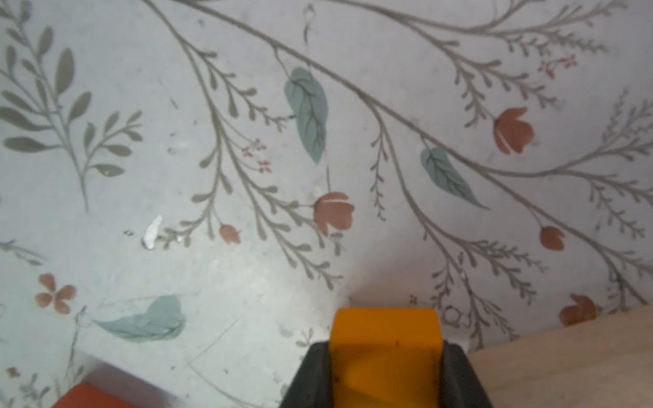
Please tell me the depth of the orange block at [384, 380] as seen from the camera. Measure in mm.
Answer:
91
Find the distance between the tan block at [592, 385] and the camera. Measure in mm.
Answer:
86
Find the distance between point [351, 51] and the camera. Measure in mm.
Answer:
87
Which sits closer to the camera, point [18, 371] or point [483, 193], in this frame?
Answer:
point [483, 193]
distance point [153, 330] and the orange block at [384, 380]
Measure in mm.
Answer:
74
